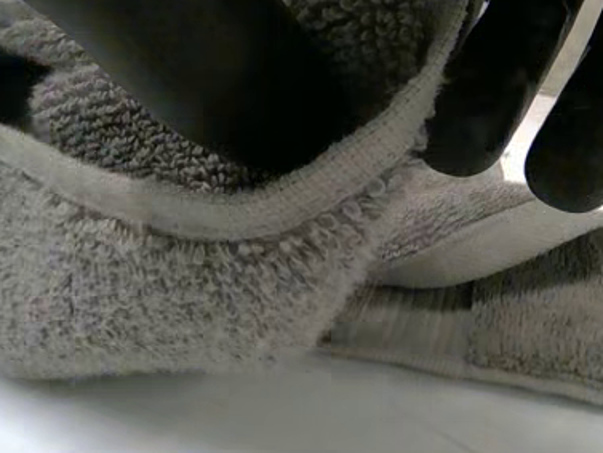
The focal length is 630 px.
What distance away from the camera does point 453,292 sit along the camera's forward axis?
9.01 inches

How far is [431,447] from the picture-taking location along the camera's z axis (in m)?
0.166

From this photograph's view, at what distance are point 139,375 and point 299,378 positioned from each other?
0.157 ft

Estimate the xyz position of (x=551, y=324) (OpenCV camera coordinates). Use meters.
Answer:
(0.086, 0.034, 0.209)

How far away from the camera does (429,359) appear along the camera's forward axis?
0.201m

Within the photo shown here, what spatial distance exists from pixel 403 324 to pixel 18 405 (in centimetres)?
11.9

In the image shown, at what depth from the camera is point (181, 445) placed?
170 mm

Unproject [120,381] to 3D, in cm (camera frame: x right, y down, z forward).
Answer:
(-5.3, 4.6, 19.3)

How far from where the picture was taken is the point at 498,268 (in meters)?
0.230

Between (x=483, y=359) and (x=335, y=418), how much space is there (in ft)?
0.179

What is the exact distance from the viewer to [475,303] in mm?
223

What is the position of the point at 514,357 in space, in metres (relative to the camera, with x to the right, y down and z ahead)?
(0.069, 0.042, 0.198)

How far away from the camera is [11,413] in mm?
182

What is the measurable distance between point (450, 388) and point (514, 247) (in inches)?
2.61

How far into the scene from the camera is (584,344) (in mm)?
200

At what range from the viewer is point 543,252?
234 millimetres
